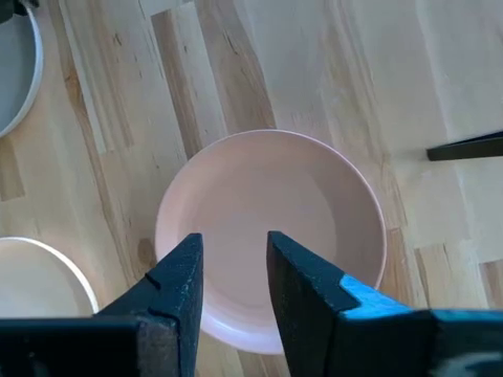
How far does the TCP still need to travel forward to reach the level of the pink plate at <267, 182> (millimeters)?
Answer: 202 millimeters
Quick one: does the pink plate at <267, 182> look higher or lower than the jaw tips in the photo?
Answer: higher
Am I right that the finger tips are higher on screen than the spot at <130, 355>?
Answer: yes
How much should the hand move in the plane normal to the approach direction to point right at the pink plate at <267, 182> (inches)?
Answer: right: 1.9 inches, down: 2.0 inches
